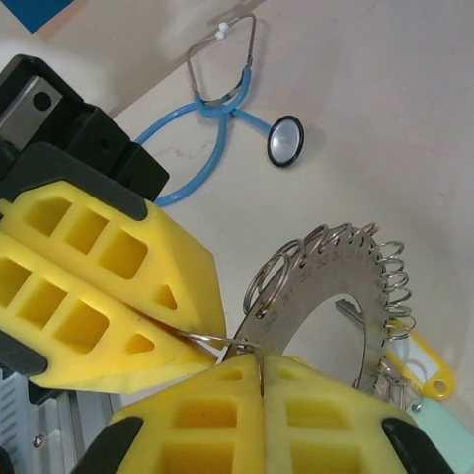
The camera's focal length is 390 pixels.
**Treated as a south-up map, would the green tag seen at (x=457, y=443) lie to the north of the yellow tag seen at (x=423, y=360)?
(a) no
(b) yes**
b

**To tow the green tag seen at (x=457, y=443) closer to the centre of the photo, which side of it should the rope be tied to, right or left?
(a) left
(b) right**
a

